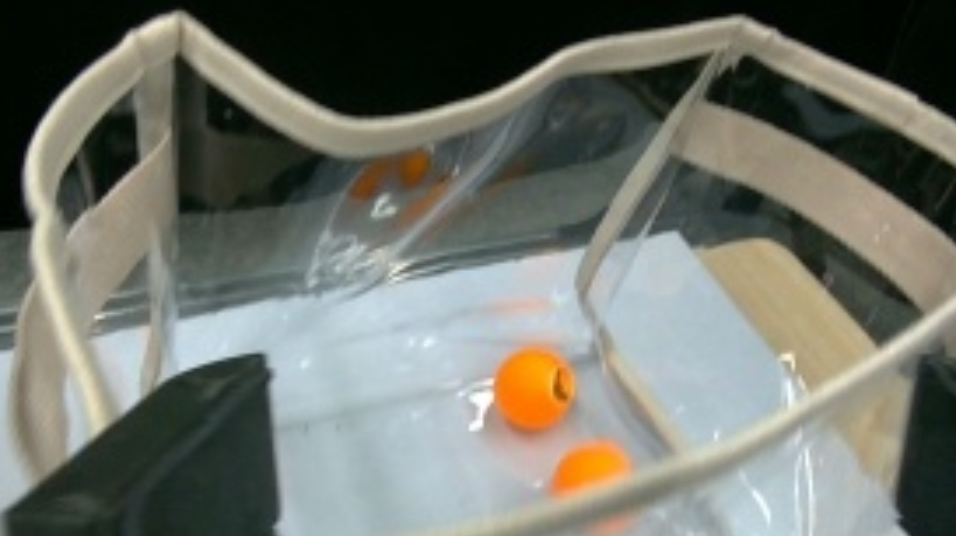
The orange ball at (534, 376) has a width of 4 cm.
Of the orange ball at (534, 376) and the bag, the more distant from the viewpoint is the orange ball.
